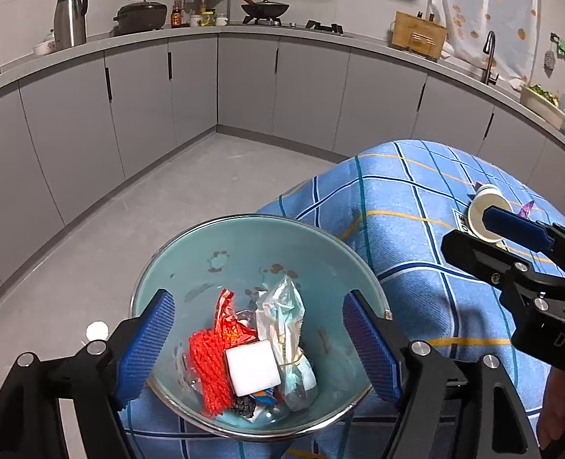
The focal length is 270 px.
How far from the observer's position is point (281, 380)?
28.2 centimetres

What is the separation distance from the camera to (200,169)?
4.698 feet

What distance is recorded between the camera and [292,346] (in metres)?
0.30

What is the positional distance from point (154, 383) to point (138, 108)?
125.9 centimetres

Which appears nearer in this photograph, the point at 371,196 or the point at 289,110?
the point at 371,196

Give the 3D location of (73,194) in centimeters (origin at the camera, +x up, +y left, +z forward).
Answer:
(14.2, 86.0, 87.9)

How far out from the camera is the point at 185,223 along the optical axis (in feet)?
3.67

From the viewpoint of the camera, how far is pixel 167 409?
287 millimetres

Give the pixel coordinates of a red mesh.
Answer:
(209,368)

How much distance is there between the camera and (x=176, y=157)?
1506 millimetres

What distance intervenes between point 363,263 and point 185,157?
1504 mm

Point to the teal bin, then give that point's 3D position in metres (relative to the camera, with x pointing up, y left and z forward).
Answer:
[213,243], at (-0.015, 0.074, 0.288)

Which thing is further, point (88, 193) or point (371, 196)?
point (88, 193)

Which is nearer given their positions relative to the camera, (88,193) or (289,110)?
(88,193)

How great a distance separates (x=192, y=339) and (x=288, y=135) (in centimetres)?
154.7

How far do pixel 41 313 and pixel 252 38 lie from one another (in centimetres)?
171.2

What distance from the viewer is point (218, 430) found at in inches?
5.21

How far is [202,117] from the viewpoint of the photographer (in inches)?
61.33

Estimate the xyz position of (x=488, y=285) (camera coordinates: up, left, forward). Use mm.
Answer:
(-61, -226, 228)
